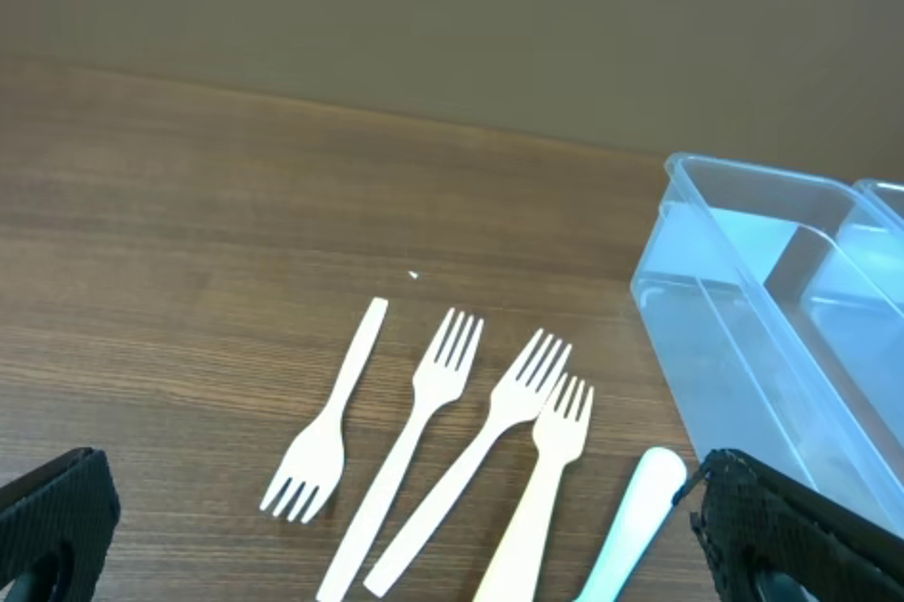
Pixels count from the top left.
Question: For a vector drawn from the white utensil at pixel column 310, row 467 to the white fork at pixel column 532, row 375 in image coordinates, does its horizontal component point right or left?
Answer: right

Question: Does the white utensil at pixel column 310, row 467 fall inside the right half of the frame?
Answer: no

Question: If the photo were a map with north at the top, would the white utensil at pixel column 310, row 467 be north of the white fork at pixel column 532, row 375?
Answer: no

